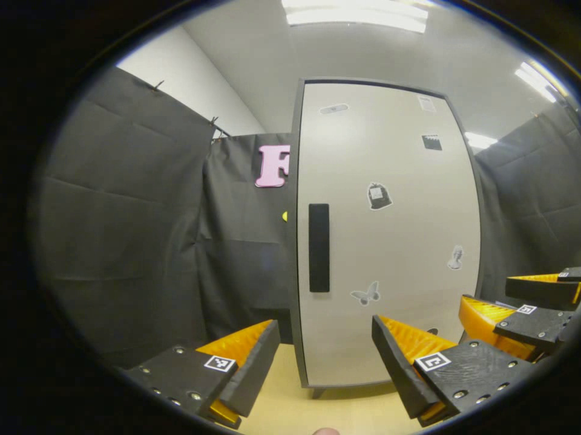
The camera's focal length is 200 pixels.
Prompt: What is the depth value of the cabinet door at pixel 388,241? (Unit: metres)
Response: It's about 0.337 metres away.

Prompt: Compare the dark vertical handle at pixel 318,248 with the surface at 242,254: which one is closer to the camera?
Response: Should be the dark vertical handle at pixel 318,248.

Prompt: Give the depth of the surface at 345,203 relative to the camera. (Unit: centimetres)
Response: I'd say 36.0 centimetres.

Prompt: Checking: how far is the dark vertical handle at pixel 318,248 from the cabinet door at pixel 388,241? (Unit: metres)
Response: I get 0.142 metres.

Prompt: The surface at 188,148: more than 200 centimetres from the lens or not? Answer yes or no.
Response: No

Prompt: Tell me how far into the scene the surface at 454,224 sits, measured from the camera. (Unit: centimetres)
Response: Close to 31.2 centimetres.

